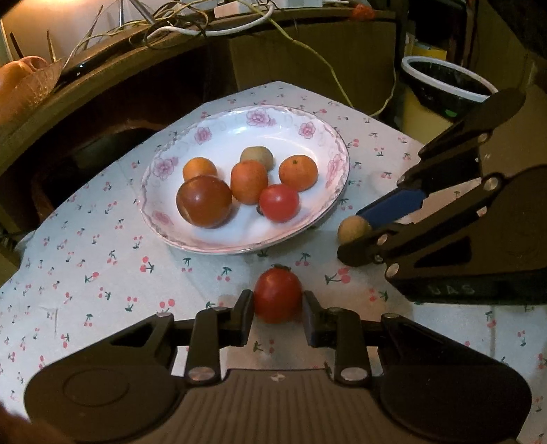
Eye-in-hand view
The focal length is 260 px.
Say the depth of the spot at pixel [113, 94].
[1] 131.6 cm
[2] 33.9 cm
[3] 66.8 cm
2
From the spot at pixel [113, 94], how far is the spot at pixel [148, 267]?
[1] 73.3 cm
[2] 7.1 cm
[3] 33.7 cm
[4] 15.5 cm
3
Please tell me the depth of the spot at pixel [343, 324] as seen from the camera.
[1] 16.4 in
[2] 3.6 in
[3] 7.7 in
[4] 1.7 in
2
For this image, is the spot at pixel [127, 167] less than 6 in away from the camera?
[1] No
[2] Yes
1
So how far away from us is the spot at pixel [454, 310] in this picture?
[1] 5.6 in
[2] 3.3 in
1
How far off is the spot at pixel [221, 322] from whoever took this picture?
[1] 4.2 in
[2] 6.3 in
1
